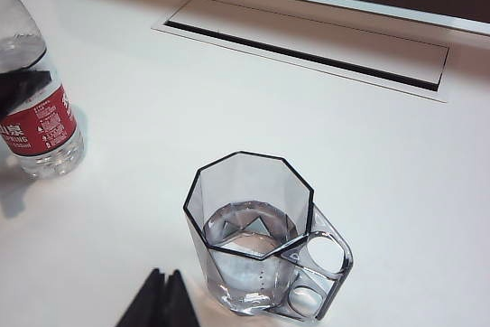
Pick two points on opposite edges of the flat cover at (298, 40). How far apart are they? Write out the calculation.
Real size: about 37.8 cm
Edges: (174, 12), (442, 74)
Apparent size = sqrt((442 - 174)^2 + (74 - 12)^2) = 275 px
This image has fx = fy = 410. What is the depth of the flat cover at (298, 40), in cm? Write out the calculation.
Depth = focal length * real size / apparent size = 410 * 37.8 / 275 = 56.4 cm
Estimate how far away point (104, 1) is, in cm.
67.9
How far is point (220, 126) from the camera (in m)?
0.450
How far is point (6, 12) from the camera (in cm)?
31.1
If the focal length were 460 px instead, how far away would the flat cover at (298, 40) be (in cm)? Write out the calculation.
Depth = focal length * real size / apparent size = 460 * 37.8 / 275 = 63.2 cm
